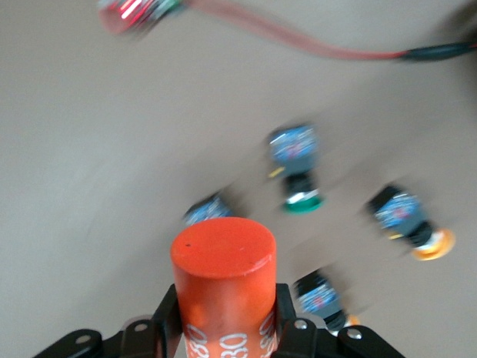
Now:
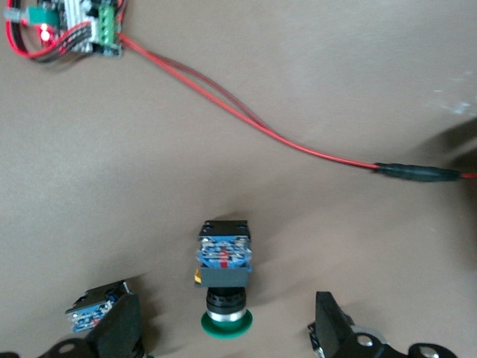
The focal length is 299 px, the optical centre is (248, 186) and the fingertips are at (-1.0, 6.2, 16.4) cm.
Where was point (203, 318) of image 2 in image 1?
[283, 206]
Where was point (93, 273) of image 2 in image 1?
[193, 189]
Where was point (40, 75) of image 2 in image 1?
[126, 45]
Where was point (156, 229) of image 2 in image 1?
[236, 145]
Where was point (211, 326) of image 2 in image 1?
[290, 208]
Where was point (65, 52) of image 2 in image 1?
[141, 24]
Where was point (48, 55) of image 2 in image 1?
[129, 29]
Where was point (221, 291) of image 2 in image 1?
[294, 177]
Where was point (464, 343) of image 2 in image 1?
out of view
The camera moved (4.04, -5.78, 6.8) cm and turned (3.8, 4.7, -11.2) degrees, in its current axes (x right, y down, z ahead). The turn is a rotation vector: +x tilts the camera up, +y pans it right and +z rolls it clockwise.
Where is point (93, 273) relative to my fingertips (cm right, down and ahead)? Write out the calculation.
In image 1: (193, 189)
Lens distortion: small
Without the rotation = (193, 189) rotated by (-3.8, -4.7, 11.2) degrees = (166, 196)
Parallax in y = 196 - 273 = -77 px
Pixels from centre = 196 - 186 = 10 px
Depth = (focal length * move down - pixels from centre * move ahead) / parallax = (299 * (-5.78) - 10 * 6.8) / (-77) = (-1728.22 - 68) / (-77) = -1796.22 / (-77) = 23.3 cm
Right of the camera: about -12.2 cm
Down from the camera: about 6.9 cm
Offset = (right, down, depth) - fingertips = (-12.2, 6.9, 23.3) - (-1.0, 6.2, 16.4) = (-11.2, 0.7, 6.9) cm
If I closed now, would that point be between the fingertips? no
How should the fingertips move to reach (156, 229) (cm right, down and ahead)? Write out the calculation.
In image 1: (236, 145)
Lens distortion: small
Without the rotation = (236, 145) rotated by (-3.8, -4.7, 11.2) degrees = (218, 161)
Parallax in y = 161 - 229 = -68 px
Pixels from centre = 161 - 186 = -25 px
Depth = (focal length * move down - pixels from centre * move ahead) / parallax = (299 * (-5.78) - (-25) * 6.8) / (-68) = (-1728.22 - (-170)) / (-68) = -1558.22 / (-68) = 22.9 cm
Right of the camera = (x - centre x) * depth / focal length = (156 - 248) * 22.9 / 299 = -7.0 cm
Down from the camera = (y - centre y) * depth / focal length = (229 - 186) * 22.9 / 299 = 3.3 cm
Offset = (right, down, depth) - fingertips = (-7.0, 3.3, 22.9) - (-1.0, 6.2, 16.4) = (-6.0, -2.9, 6.5) cm
If I closed now, would that point be between the fingertips? no
